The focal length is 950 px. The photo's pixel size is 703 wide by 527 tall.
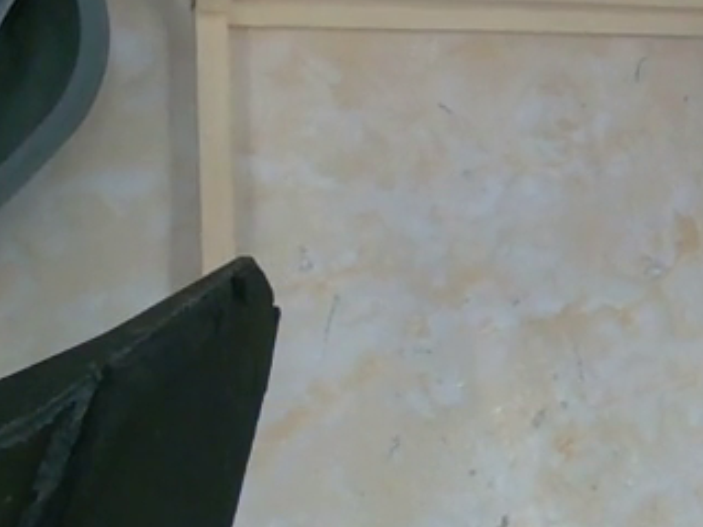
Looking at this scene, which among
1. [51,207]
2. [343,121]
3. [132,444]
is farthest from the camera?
[343,121]

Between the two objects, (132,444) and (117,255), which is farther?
(117,255)

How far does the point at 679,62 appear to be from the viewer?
1.449ft

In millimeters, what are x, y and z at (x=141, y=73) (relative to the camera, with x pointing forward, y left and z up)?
(397, 82, 77)

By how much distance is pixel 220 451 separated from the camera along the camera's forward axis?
0.439 feet

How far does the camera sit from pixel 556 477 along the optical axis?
15.44 inches

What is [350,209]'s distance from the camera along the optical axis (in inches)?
15.75

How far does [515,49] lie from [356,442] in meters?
0.187

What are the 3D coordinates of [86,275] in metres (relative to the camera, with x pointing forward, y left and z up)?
(0.379, 0.095, -0.003)

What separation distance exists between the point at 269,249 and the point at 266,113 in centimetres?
5.7

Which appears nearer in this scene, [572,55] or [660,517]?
[660,517]

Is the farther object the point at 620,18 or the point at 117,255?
the point at 620,18

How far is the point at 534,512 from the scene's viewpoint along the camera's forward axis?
1.272ft

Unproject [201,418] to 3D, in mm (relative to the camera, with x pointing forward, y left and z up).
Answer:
(126, 18, -19)

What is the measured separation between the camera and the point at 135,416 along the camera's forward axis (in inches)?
4.26

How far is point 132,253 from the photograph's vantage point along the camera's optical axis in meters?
0.384

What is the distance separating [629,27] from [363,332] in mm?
192

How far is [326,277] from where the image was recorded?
39.3cm

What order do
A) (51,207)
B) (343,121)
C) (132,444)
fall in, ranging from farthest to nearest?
1. (343,121)
2. (51,207)
3. (132,444)

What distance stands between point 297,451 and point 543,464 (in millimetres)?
99

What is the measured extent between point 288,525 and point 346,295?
8.8 cm

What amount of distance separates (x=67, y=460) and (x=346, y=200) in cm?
31.0

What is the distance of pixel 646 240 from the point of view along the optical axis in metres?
0.420
